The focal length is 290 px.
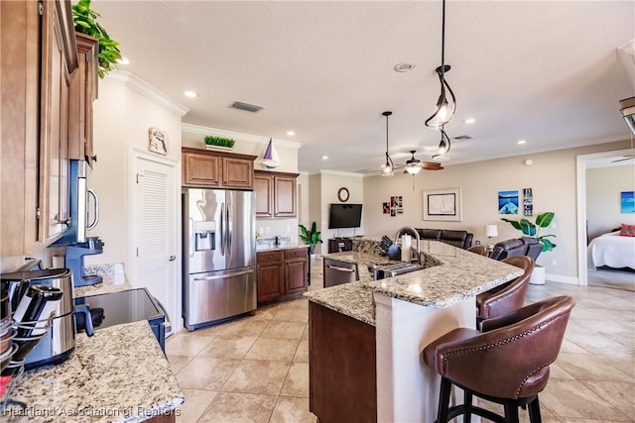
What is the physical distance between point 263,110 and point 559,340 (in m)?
3.36

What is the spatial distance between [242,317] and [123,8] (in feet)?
11.4

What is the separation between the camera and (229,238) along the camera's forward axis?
12.3ft

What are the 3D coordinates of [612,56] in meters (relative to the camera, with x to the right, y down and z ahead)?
(2.42, -1.27, 2.34)

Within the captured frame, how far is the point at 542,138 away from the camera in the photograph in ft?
16.0

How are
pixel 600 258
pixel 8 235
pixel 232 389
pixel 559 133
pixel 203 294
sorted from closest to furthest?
pixel 8 235 → pixel 232 389 → pixel 203 294 → pixel 559 133 → pixel 600 258

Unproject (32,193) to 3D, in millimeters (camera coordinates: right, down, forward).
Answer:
(-668, -42, 669)

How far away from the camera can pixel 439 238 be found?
7160 millimetres

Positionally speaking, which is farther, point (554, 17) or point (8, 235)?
point (554, 17)

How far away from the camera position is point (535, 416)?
1321mm

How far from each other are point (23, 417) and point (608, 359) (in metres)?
4.19

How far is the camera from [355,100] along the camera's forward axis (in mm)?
3234

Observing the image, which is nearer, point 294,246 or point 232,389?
point 232,389

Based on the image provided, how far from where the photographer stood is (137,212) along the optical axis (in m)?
2.83

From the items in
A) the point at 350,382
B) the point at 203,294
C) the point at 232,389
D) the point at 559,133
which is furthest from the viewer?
the point at 559,133

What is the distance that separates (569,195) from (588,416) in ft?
16.1

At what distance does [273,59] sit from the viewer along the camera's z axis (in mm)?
2375

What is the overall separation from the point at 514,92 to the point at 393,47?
67.9 inches

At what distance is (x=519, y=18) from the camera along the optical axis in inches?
73.4

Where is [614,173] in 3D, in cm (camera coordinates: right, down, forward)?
(776, -98, 746)

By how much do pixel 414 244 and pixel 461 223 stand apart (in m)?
4.89

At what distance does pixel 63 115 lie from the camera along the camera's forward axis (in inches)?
41.2

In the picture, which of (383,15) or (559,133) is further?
(559,133)
